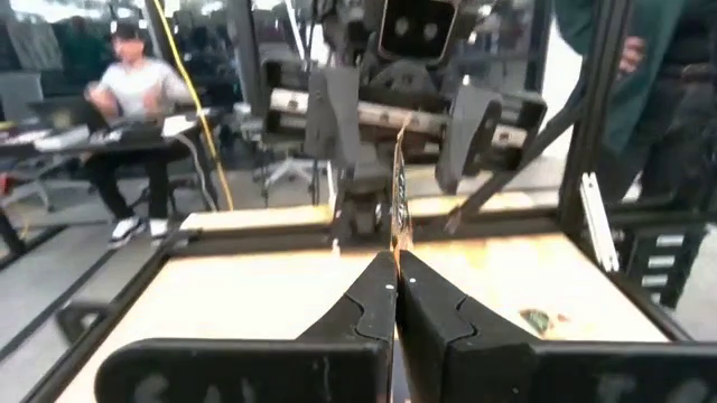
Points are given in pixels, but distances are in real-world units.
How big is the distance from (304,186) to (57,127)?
1.51 meters

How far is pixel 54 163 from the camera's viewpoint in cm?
291.8

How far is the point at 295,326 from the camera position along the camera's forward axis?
1.581 feet

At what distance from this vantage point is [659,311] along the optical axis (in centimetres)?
45.4

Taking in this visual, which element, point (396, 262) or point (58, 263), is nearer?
point (396, 262)

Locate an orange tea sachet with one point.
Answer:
(397, 191)

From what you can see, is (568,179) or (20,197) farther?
(20,197)

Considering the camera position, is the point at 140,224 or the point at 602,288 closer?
the point at 602,288

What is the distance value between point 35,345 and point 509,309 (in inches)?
79.94

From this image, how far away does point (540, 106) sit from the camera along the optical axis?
0.24 m

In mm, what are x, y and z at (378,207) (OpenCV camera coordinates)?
(28, 5, 619)

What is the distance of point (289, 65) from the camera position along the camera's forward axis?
22.9 cm

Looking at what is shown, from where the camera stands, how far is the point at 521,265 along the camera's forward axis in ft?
1.84

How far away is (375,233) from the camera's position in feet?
2.08

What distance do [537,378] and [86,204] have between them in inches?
142.21

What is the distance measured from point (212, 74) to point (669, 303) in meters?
3.27

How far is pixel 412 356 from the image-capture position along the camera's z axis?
0.08 metres

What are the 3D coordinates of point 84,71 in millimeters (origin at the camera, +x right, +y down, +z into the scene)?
(-2316, -1117, 2996)
